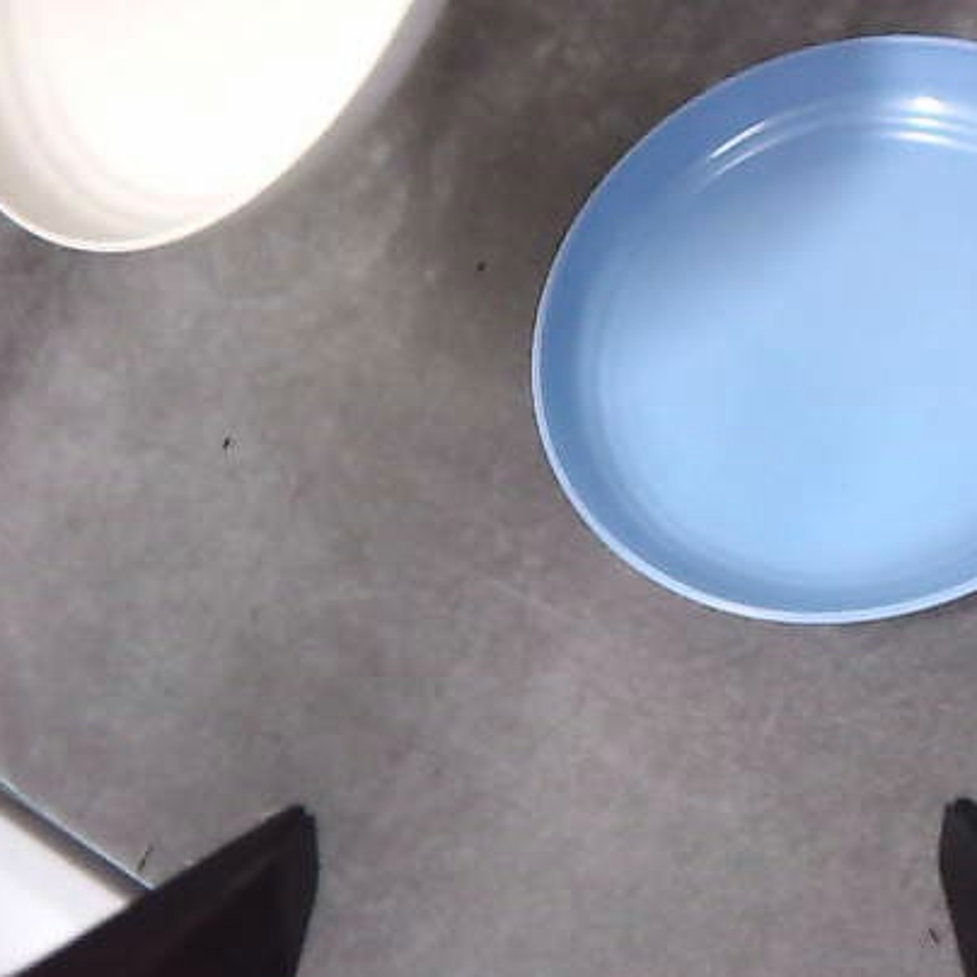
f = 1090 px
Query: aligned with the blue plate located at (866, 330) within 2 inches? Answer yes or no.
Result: no
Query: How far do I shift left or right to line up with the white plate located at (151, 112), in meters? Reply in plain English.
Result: The lateral shift required before the jaws line up with the white plate located at (151, 112) is 0.147 meters left.
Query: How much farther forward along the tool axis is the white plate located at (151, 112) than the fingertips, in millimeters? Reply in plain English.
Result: To be level with the white plate located at (151, 112), the gripper must still advance 262 millimeters.
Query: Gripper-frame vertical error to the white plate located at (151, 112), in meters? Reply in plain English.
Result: The up/down offset of the white plate located at (151, 112) from the tool axis, in the gripper frame, is 0.084 meters up.
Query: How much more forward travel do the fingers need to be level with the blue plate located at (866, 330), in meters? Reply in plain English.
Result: In the gripper's forward direction, the gap from the tips to the blue plate located at (866, 330) measures 0.254 meters.
